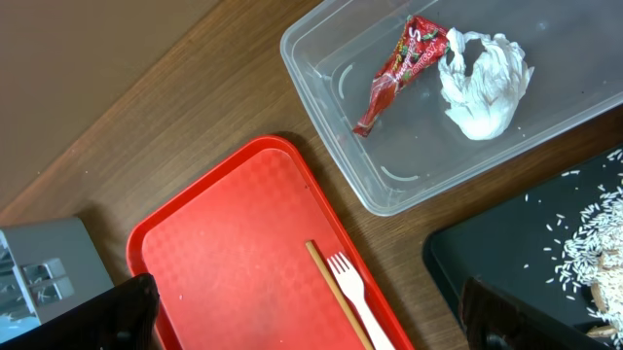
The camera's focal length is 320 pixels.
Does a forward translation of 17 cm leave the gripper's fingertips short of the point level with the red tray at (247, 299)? Yes.
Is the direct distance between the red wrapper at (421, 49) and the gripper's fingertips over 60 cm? No.
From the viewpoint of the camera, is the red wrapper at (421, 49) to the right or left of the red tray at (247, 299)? right
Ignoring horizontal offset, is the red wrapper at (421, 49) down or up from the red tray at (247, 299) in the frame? up
